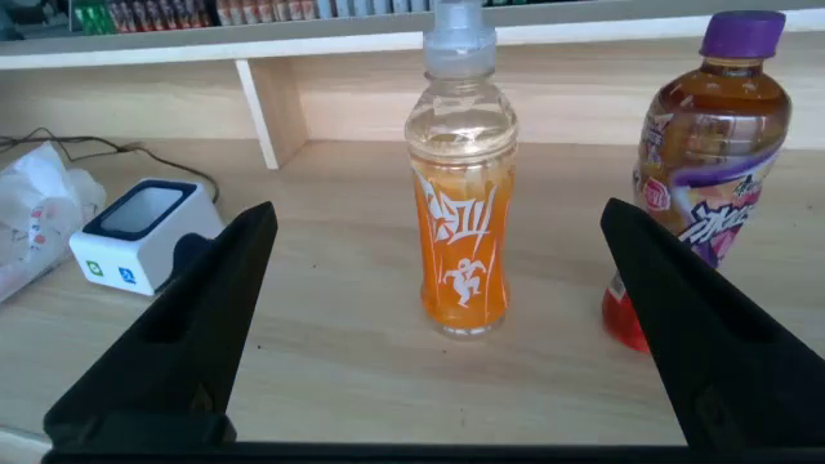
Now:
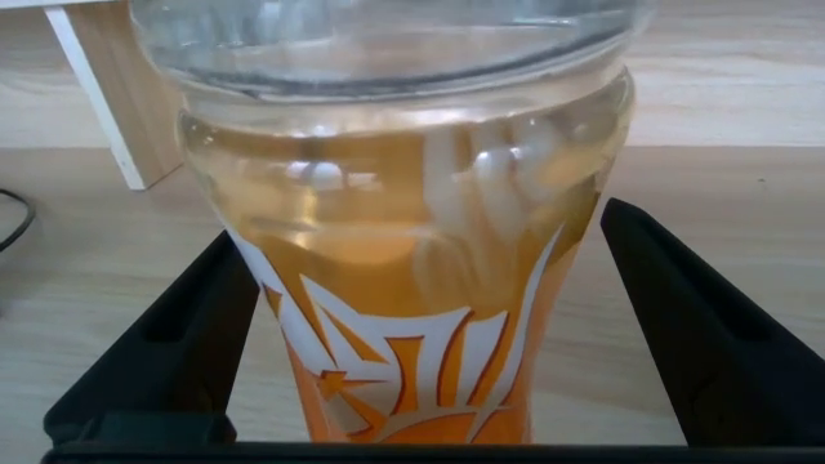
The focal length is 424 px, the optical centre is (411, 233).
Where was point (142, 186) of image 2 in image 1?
[276, 166]
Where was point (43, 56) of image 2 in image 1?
[209, 79]
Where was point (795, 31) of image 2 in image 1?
hidden
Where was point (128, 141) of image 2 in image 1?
[271, 137]
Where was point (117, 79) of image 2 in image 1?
[267, 98]
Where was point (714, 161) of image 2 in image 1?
hidden
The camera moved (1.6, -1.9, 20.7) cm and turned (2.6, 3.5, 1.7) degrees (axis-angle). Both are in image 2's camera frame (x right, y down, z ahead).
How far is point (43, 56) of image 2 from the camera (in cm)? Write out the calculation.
Same point in image 1: (209, 79)
Lens distortion: small
With the camera's turn undone = (209, 79) rotated by (-2.6, -3.5, -1.7) degrees = (175, 102)
Shift in x = 175 - 43 = 132 px
Pixels from centre = 175 - 411 = -236 px
Depth = (focal length * move right - pixels from centre * move ahead) / shift = (424 * 1.6 - (-236) * 20.7) / 132 = (678.4 - (-4885.2)) / 132 = 5563.6 / 132 = 42.1 cm
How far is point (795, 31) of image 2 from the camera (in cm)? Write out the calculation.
Same point in image 1: hidden, so can't triangulate
Depth ~ 33.9 cm
